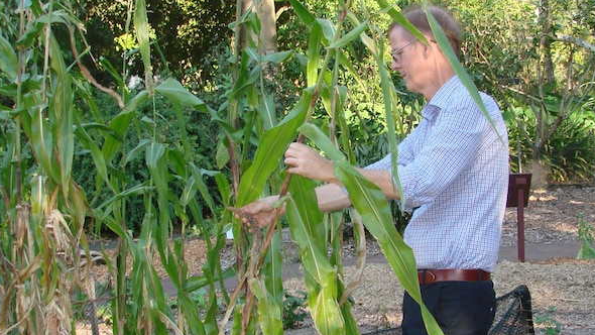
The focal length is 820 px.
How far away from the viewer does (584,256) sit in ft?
24.1

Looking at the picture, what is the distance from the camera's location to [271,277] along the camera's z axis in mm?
2284

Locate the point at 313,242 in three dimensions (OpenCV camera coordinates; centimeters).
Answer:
(4, 18, 196)

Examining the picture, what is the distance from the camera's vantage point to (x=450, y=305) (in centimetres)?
228

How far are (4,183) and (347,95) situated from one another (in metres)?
1.11

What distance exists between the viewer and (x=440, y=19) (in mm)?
2370

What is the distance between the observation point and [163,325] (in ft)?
8.31

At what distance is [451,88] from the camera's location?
7.56 feet

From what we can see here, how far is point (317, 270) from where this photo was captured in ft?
6.43

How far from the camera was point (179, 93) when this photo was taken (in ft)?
7.35

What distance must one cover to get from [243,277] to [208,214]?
773 cm

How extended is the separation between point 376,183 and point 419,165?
14 centimetres

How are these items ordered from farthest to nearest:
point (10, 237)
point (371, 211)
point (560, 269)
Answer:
point (560, 269), point (10, 237), point (371, 211)

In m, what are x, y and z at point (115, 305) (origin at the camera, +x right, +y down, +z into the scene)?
(-0.61, 0.46, 2.73)

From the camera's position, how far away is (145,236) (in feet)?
8.19

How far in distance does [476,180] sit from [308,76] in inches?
23.5

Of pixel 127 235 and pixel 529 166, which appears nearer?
pixel 127 235

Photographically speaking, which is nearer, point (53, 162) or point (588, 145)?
point (53, 162)

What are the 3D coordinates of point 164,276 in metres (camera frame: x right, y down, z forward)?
(-1.21, 1.00, 7.49)

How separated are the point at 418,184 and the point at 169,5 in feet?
48.3

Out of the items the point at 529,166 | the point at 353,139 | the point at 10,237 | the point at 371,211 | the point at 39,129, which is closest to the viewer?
the point at 371,211

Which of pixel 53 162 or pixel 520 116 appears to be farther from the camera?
pixel 520 116

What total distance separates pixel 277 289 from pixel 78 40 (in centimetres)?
911
